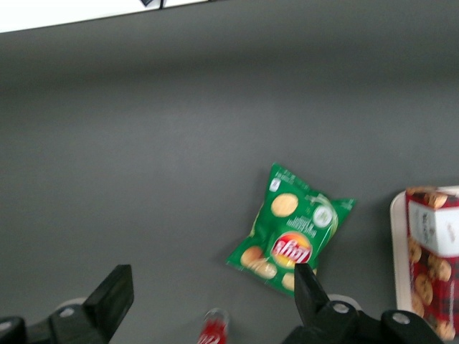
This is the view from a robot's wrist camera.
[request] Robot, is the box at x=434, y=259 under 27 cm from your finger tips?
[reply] No.
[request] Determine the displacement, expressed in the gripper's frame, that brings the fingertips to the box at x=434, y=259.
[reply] 33.2 cm to the right, 12.2 cm down, 25.2 cm forward.
